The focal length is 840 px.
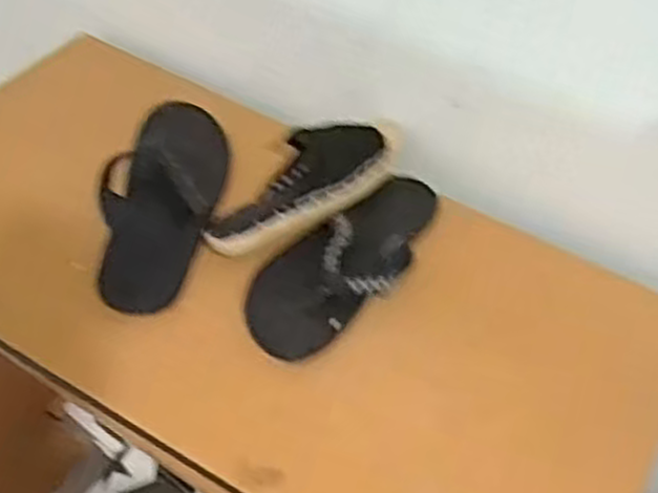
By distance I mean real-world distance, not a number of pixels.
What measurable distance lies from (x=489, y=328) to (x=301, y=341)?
0.170m

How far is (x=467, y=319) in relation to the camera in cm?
74.6

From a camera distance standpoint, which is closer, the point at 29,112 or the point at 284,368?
the point at 284,368

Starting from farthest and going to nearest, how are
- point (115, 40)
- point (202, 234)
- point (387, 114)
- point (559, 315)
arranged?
point (115, 40) > point (387, 114) > point (202, 234) > point (559, 315)

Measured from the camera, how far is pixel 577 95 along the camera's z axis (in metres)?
0.853

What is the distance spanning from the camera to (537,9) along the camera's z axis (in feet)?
2.758

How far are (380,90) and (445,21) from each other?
0.340 feet

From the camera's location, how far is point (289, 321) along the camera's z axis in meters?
0.780

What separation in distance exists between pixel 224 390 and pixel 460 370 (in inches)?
8.27

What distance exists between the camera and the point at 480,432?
0.701 metres

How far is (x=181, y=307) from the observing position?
78.8 cm

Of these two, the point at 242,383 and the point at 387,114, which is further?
the point at 387,114

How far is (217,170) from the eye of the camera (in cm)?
90.0

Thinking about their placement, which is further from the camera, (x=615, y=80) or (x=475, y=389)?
(x=615, y=80)

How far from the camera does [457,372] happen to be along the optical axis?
2.403 feet

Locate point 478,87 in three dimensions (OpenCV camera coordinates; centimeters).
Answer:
(15.6, -16.6, 88.5)

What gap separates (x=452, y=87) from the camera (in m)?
0.893

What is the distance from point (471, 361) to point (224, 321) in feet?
0.758

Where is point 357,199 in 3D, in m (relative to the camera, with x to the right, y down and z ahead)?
(0.028, -0.047, 0.848)

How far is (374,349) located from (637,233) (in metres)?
0.313

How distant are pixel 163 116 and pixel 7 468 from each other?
0.651m

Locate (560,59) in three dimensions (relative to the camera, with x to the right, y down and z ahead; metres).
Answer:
(0.232, -0.188, 0.849)

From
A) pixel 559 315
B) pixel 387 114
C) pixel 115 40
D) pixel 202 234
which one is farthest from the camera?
pixel 115 40
